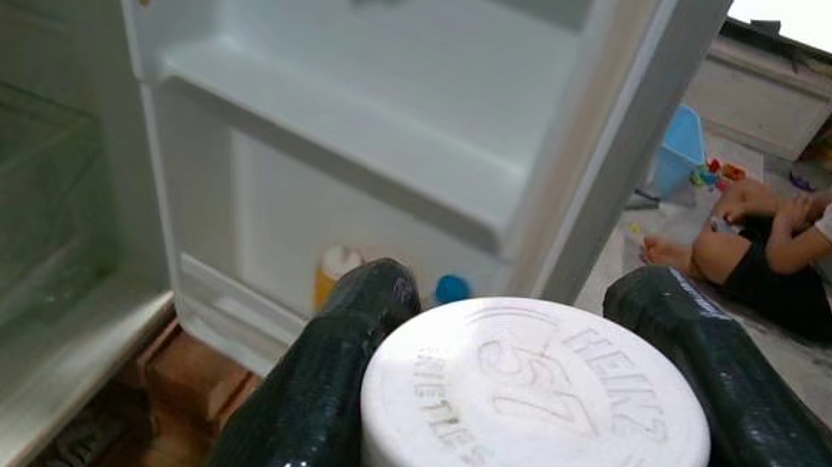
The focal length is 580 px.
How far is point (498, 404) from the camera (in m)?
0.062
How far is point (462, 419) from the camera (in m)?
0.061
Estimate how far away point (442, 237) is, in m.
0.489
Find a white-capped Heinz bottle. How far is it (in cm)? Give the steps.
Location: (535, 431)
Edges: (362, 454), (710, 454)
Size in the image = 710 - 362 = 348 px
Physical size: about 3.6 cm
Depth = focal length * physical size / size in the image = 580 * 3.6 / 348 = 6.0 cm
